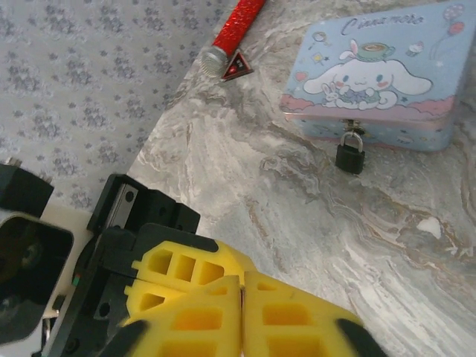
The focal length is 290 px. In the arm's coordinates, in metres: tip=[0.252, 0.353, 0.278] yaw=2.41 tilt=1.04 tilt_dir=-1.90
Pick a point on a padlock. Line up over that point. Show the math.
Padlock: at (349, 158)
Going straight down, the gripper lands at: (387, 312)
Error right in the image ≈ 0.002 m
Error up in the image ≈ 0.161 m
Image right, in the arm's axes = (cos(yaw), sin(yaw)) = (cos(2.41), sin(2.41)) = (-0.744, 0.668)
Image up, in the arm's axes = (-sin(yaw), cos(yaw)) = (-0.668, -0.744)
Move = error right × image right + error up × image up = 0.002 × (-0.744, 0.668) + 0.161 × (-0.668, -0.744) = (-0.109, -0.118) m
Goal = tip + move = (0.252, 0.353) + (-0.109, -0.118) = (0.143, 0.235) m
Distance to move = √((-0.109)² + (-0.118)²) = 0.161 m
Lined up already (within 0.02 m)? 0.161 ≥ 0.02, so no
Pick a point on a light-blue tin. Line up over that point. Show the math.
Light-blue tin: at (387, 71)
Going straight down, the gripper lands at: (387, 312)
Error right in the image ≈ 0.065 m
Error up in the image ≈ 0.214 m
Image right, in the arm's axes = (cos(yaw), sin(yaw)) = (cos(2.41), sin(2.41)) = (-0.744, 0.668)
Image up, in the arm's axes = (-sin(yaw), cos(yaw)) = (-0.668, -0.744)
Move = error right × image right + error up × image up = 0.065 × (-0.744, 0.668) + 0.214 × (-0.668, -0.744) = (-0.191, -0.116) m
Goal = tip + move = (0.252, 0.353) + (-0.191, -0.116) = (0.061, 0.237) m
Distance to move = √((-0.191)² + (-0.116)²) = 0.223 m
Lined up already (within 0.02 m)? 0.223 ≥ 0.02, so no
